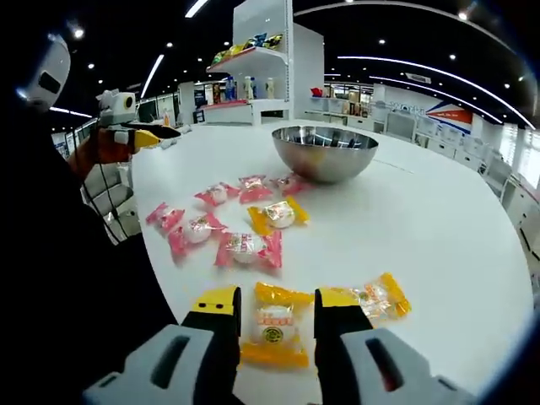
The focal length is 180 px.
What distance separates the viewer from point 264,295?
13.4cm

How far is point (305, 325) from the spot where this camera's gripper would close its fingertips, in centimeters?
4.7

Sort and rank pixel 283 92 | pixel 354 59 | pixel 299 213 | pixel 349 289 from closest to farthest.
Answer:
pixel 349 289 → pixel 299 213 → pixel 283 92 → pixel 354 59

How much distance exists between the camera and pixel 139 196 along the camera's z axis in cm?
31.5

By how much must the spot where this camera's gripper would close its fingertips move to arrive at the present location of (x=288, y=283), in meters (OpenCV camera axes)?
(-0.001, 0.021, 0.030)

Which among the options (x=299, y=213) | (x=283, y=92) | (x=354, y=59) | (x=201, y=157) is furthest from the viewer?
(x=354, y=59)

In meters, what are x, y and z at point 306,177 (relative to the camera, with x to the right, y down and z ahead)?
(0.050, -0.044, 0.300)

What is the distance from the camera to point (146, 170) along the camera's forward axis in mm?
460

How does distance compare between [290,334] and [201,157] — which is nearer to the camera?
[290,334]

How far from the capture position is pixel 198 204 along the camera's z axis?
278mm

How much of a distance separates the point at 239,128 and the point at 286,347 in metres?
1.04

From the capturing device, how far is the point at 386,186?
1.047 feet

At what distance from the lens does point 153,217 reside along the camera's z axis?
0.779 feet

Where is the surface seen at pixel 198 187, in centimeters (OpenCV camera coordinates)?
(-15.8, -3.1, 33.2)

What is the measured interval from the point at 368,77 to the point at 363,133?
6.23 meters

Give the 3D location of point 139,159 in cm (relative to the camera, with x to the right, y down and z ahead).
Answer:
(-63.6, -20.4, 62.2)

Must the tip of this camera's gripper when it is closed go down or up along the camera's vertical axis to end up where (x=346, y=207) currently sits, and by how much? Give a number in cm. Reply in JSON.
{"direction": "up", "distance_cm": 4.8}

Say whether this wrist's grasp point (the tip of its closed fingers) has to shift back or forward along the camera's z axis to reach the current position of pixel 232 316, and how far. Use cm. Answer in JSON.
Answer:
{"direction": "back", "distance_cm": 6.0}

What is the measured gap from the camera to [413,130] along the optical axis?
1.56 meters

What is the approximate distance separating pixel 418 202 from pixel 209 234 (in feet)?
1.21

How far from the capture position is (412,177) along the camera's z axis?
36.8 centimetres

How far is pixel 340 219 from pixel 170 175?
1.339 feet

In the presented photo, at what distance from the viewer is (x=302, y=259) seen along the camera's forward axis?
0.599 feet

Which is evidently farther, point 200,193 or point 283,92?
point 283,92

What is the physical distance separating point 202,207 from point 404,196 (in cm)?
37.3

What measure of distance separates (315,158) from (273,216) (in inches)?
4.11

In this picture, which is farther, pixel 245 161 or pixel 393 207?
pixel 245 161
